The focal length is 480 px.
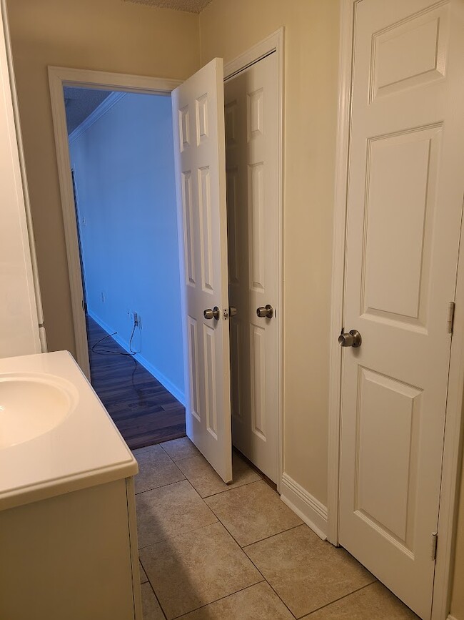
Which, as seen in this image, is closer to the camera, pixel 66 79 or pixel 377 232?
pixel 377 232

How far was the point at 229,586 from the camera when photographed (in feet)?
5.86

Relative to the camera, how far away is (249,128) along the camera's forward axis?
7.36ft

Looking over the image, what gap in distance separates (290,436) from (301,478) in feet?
0.62

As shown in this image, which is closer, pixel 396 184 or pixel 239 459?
pixel 396 184

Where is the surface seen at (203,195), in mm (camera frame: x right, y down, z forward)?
(-141, -556, 2314)

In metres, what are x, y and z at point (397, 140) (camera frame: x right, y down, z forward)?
(0.51, -0.52, 1.46)

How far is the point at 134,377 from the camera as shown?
4.13 meters

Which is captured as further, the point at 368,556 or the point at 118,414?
the point at 118,414

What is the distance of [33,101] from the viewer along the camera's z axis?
2.31m

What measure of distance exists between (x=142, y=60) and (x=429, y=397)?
7.28 feet

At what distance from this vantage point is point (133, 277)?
4539mm

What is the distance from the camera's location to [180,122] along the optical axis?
8.20ft

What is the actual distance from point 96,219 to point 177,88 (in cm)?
358

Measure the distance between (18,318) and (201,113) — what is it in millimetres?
1274

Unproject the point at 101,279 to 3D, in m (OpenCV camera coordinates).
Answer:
(-1.64, -0.38, 6.00)

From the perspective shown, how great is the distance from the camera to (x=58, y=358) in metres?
1.56

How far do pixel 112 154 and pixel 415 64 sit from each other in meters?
3.82

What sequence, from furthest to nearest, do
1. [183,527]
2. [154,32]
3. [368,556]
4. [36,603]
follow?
[154,32] → [183,527] → [368,556] → [36,603]

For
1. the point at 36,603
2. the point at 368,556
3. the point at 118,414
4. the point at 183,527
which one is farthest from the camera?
the point at 118,414

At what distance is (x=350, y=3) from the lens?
1549 mm

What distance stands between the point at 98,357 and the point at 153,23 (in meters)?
3.11

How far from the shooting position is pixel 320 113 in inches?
70.2
